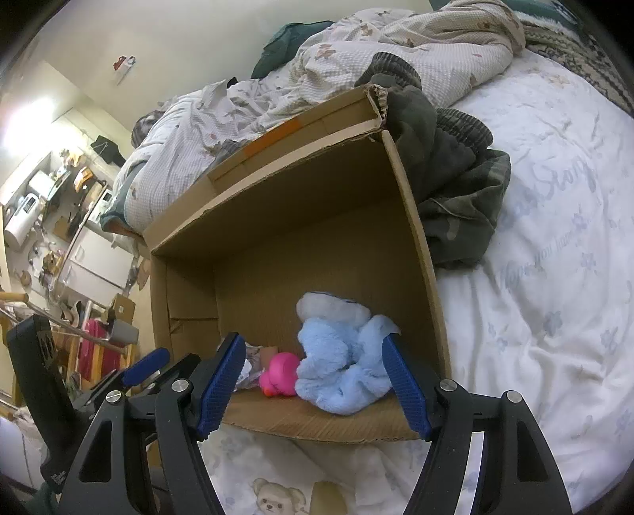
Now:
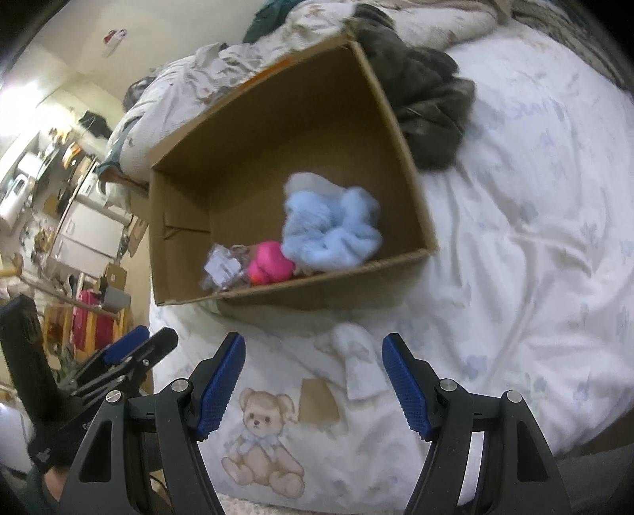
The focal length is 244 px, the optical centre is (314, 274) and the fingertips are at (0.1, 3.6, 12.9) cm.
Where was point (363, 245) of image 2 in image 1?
[380, 385]
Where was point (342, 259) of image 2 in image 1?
[357, 404]
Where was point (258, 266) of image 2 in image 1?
[270, 382]
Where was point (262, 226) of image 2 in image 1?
[274, 327]
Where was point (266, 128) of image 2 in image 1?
[276, 219]
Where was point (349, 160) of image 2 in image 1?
[369, 265]
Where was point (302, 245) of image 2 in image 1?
[317, 391]
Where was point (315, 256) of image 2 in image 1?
[330, 404]
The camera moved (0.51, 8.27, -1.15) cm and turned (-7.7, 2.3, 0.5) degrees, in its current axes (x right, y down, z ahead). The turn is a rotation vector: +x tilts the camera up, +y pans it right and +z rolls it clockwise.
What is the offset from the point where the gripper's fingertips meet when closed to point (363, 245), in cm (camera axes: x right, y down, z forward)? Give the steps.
Same point in image 1: (380, 385)
Lens distortion: too large to triangulate
Depth: about 18.7 cm
Right of the camera = (x - centre x) * depth / focal length = (363 - 314) * 18.7 / 244 = 3.8 cm
Down from the camera = (y - centre y) * depth / focal length = (245 - 274) * 18.7 / 244 = -2.2 cm
Offset = (right, down, depth) - fingertips = (3.8, -2.2, 18.7) - (0.1, 3.6, 12.9) = (3.7, -5.8, 5.8) cm
Between the fingers? no
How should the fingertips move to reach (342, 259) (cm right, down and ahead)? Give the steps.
Same point in image 1: (357, 404)
Lens distortion: too large to triangulate
Depth: about 18.2 cm
Right of the camera = (x - centre x) * depth / focal length = (342 - 314) * 18.2 / 244 = 2.1 cm
Down from the camera = (y - centre y) * depth / focal length = (259 - 274) * 18.2 / 244 = -1.1 cm
Offset = (right, down, depth) - fingertips = (2.1, -1.1, 18.2) - (0.1, 3.6, 12.9) = (2.0, -4.7, 5.3) cm
Between the fingers? no
